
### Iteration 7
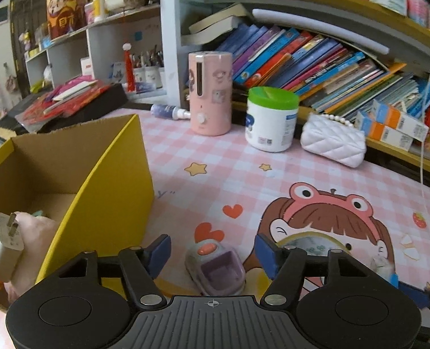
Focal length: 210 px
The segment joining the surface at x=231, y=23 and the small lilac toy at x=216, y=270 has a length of 471 millimeters.
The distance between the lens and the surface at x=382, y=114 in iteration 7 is 332 millimeters.
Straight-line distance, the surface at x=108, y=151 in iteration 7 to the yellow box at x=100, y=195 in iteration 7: 37 millimeters.

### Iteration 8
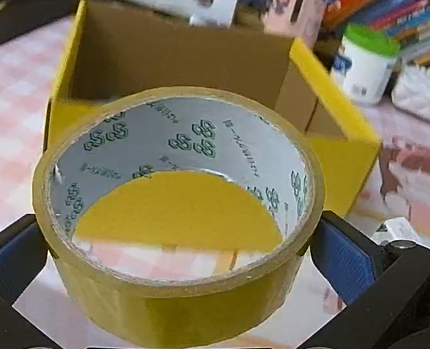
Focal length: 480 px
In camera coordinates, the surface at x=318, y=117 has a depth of 443 millimeters.
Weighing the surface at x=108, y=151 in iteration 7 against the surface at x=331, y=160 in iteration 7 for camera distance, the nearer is the surface at x=108, y=151 in iteration 7.
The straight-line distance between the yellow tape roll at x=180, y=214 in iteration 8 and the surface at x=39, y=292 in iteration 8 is 118 millimeters.
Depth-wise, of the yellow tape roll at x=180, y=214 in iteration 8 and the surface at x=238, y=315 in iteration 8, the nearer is the surface at x=238, y=315 in iteration 8.
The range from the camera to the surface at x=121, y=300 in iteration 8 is 112 millimeters.
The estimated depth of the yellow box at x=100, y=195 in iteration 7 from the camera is 137 millimeters.
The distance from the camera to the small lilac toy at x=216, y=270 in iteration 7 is 162 millimeters.
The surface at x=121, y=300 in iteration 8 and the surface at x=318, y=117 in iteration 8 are 362 millimeters apart.
